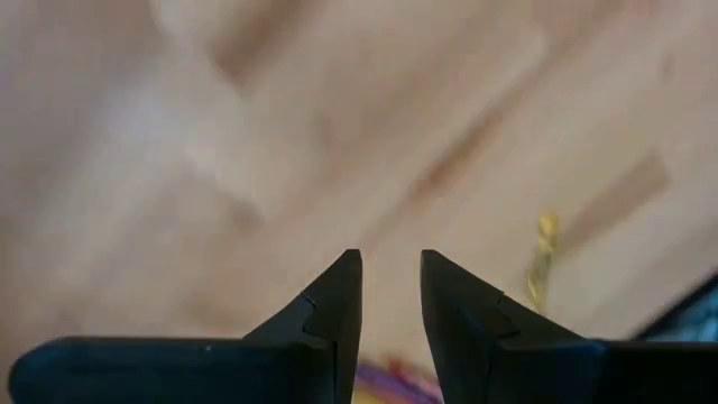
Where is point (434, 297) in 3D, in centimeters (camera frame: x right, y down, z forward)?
(1.7, 2.2, 8.6)

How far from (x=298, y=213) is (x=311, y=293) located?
0.112 metres

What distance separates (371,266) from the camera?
20.6 cm

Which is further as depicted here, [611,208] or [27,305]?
[611,208]

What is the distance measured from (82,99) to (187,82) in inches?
1.63

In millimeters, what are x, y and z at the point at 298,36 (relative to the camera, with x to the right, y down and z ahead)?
(-26, -69, 149)

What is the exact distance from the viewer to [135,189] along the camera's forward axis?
0.163m

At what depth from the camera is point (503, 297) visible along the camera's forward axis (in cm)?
7.3

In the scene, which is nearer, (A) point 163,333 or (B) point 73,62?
(B) point 73,62

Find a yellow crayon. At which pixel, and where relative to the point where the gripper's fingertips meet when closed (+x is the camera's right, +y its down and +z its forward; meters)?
(542, 260), offset (0.104, 0.016, 0.119)

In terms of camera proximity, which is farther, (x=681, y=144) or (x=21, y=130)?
(x=681, y=144)

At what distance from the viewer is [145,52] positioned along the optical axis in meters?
0.141

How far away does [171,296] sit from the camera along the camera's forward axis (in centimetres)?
19.0

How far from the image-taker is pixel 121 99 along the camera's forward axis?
0.481ft

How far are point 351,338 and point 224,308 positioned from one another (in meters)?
0.149

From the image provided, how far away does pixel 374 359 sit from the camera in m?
0.238

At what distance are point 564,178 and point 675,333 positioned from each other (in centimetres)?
20.1

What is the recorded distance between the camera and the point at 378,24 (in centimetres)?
15.2
